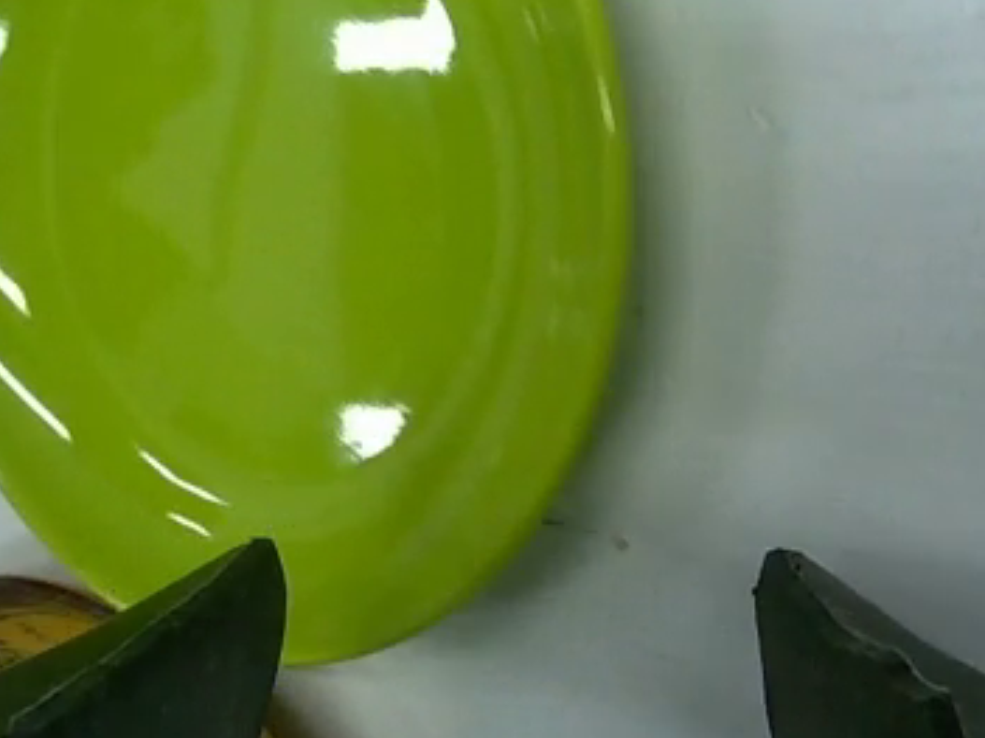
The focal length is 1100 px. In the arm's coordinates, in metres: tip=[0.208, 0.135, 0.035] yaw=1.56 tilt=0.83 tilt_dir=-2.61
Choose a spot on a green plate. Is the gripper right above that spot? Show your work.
Green plate: pixel (256, 127)
Where the gripper would land: (581, 542)
Error right in the image: about -0.054 m
Error up in the image: about 0.061 m
Image right, in the arm's axes = (cos(yaw), sin(yaw)) = (cos(1.56), sin(1.56)) = (0.011, 1.000)
Image up, in the arm's axes = (-sin(yaw), cos(yaw)) = (-1.000, 0.011)
Move = error right * image right + error up * image up = -0.054 * (0.011, 1.000) + 0.061 * (-1.000, 0.011) = (-0.062, -0.053) m
New position = tip + move = (0.208, 0.135) + (-0.062, -0.053) = (0.146, 0.082) m
Distance to move = sqrt((-0.062)^2 + (-0.053)^2) = 0.082 m
Lined up (within 0.02 m)? 0.082 >= 0.02, so no
